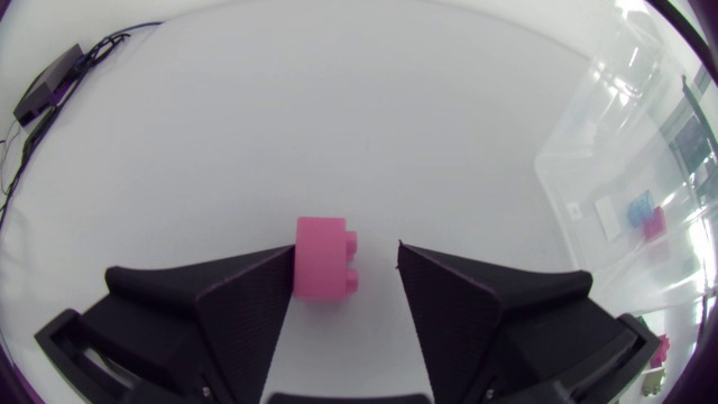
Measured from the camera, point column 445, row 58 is 22.3 centimeters away.
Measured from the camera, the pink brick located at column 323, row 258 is 9.3 centimeters away.
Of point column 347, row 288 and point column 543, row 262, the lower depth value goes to point column 347, row 288.
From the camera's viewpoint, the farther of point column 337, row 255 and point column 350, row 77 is point column 350, row 77.
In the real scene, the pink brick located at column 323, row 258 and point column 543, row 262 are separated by 13.8 centimeters, point to point.
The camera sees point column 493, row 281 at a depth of 5.0 centimeters.
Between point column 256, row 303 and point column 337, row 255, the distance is 3.8 centimeters.
